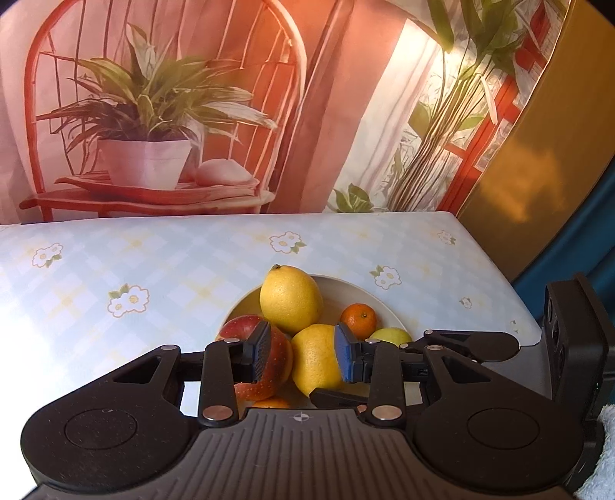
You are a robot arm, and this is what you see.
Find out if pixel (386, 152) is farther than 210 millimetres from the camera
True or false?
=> true
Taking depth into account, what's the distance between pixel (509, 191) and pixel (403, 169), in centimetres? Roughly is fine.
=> approx. 33 centimetres
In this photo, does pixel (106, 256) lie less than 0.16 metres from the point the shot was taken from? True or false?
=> false
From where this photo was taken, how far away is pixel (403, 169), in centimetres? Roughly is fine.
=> approx. 52 centimetres
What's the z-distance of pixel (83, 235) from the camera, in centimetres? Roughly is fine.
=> approx. 28 centimetres
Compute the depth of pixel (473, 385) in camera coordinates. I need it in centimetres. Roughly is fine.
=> approx. 6 centimetres
